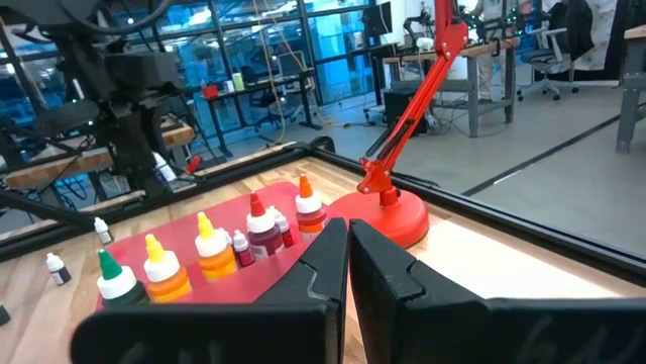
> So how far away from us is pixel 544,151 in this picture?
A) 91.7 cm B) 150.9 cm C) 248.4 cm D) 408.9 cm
C
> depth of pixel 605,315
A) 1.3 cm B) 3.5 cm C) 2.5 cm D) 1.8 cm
B
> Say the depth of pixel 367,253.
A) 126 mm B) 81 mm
B
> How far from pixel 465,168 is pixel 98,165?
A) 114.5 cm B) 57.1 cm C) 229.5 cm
C
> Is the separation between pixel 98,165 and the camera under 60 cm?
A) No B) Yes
A
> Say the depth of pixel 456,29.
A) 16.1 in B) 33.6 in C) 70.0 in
A
